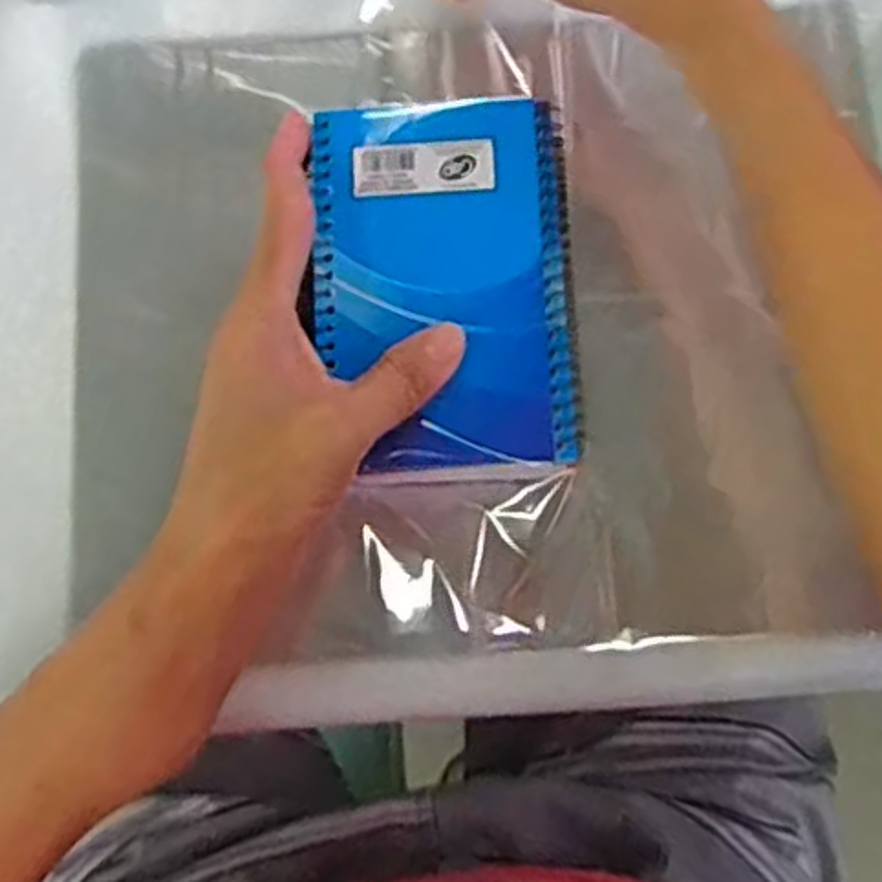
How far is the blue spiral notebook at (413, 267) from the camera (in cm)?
36.5
